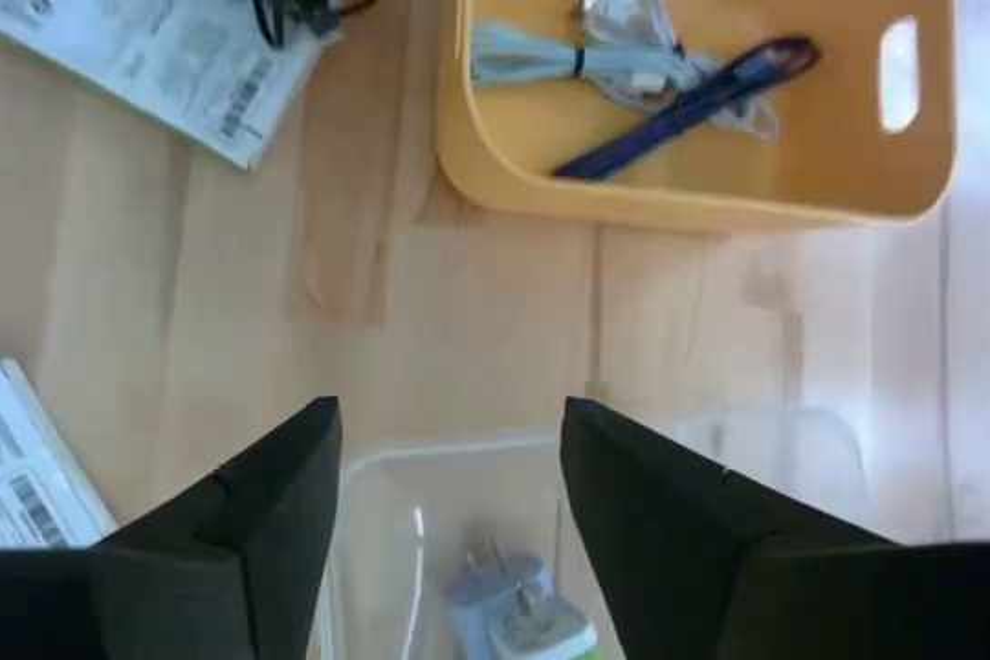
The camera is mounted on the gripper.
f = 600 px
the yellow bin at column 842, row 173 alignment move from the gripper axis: Right: 19 centimetres / up: 3 centimetres.
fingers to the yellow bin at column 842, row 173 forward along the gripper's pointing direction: 18 centimetres.
